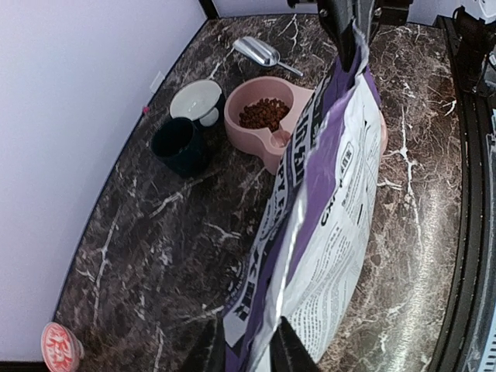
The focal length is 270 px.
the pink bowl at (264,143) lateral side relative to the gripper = right
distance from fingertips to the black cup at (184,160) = 14.9 in
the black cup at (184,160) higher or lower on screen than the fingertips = higher
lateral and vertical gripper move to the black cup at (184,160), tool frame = 4.0 in left, 2.1 in down
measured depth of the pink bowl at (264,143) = 16.5 in
